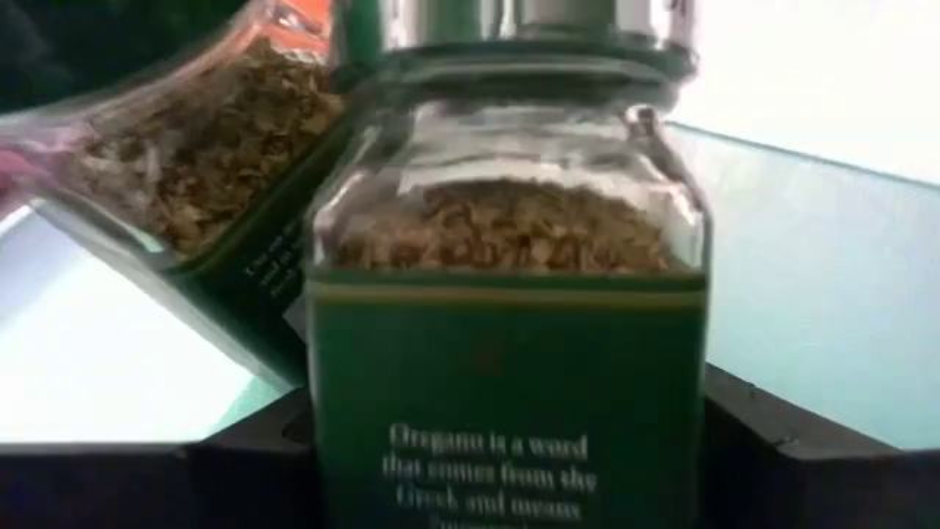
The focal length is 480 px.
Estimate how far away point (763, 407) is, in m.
0.068
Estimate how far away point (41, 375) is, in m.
0.140
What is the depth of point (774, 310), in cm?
12.7
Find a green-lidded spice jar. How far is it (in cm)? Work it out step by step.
Pixel: (510, 219)
Opposite edges: (307, 280), (708, 280)
Apparent size = 708 - 307 = 401 px
Physical size ≈ 4.8 cm
Depth = focal length * physical size / apparent size = 480 * 4.8 / 401 = 5.7 cm
